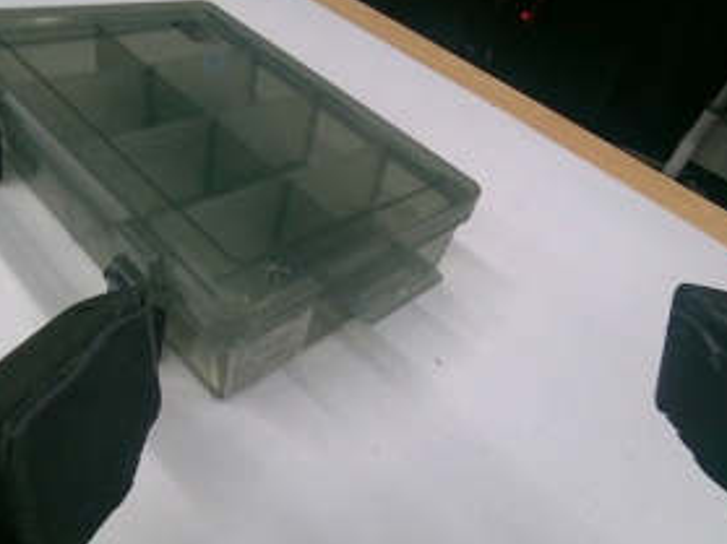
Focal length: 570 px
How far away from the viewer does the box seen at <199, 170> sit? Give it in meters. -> 0.251 meters
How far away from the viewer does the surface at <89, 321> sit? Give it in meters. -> 0.076 meters
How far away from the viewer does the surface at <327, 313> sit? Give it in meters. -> 0.208 meters
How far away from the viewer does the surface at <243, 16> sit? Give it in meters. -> 0.430 meters
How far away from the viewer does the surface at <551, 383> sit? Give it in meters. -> 0.234 meters
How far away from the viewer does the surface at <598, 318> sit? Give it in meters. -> 0.272 meters
